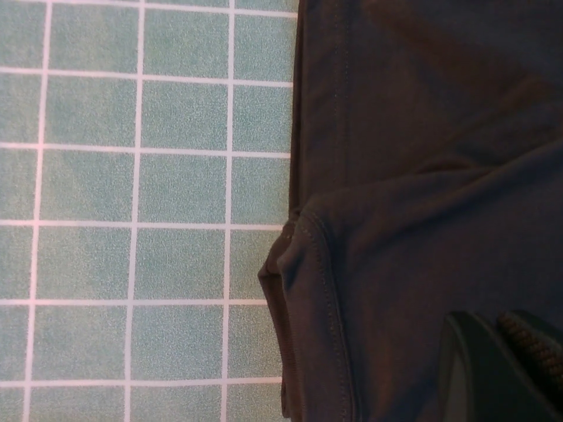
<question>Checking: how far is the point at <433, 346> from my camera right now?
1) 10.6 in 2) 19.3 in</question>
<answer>1) 10.6 in</answer>
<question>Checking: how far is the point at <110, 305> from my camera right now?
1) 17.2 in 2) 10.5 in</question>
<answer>2) 10.5 in</answer>
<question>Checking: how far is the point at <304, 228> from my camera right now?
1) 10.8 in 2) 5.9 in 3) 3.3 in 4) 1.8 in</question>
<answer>1) 10.8 in</answer>
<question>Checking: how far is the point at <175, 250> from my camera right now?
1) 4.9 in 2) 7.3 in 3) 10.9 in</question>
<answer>3) 10.9 in</answer>
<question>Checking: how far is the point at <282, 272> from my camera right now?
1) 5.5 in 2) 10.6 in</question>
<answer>2) 10.6 in</answer>
